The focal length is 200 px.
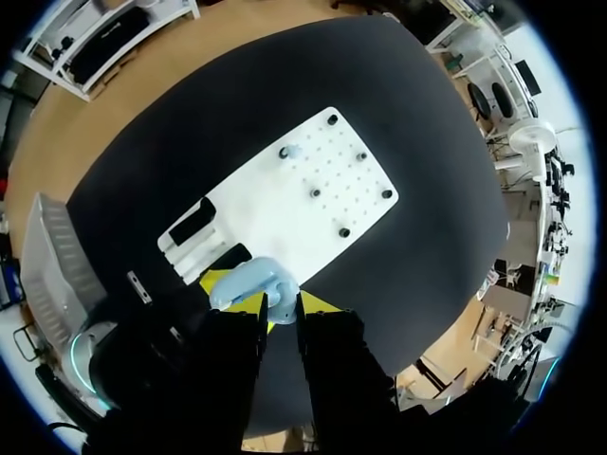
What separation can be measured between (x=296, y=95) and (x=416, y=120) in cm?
21.0

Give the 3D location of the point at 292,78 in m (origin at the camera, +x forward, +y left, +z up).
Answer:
(0.237, -0.003, 0.208)

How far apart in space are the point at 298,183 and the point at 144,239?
221mm

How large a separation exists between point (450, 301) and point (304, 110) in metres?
0.447

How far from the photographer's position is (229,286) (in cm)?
11.3

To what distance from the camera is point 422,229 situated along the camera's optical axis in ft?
0.883

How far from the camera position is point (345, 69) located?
246 millimetres

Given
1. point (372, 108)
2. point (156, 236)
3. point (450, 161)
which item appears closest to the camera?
point (156, 236)

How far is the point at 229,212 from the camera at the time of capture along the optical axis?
229 millimetres

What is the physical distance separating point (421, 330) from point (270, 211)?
1.169ft

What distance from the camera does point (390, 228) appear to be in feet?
0.857

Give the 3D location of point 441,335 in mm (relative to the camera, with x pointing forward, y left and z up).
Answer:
(295, -333, -251)

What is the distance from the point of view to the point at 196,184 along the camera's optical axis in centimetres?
22.9

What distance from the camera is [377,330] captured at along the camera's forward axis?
0.882 ft

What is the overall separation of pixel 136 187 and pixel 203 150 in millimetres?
114

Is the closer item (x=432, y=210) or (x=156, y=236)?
(x=156, y=236)

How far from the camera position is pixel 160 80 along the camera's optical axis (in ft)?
0.709

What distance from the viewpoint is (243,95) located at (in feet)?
0.758

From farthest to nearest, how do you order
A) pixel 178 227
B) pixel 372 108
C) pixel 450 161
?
pixel 450 161 > pixel 372 108 > pixel 178 227

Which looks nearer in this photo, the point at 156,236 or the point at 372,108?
the point at 156,236

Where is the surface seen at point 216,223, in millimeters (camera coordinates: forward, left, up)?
(227, 88, -2)

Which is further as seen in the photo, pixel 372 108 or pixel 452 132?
pixel 452 132

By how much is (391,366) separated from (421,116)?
1.552 ft
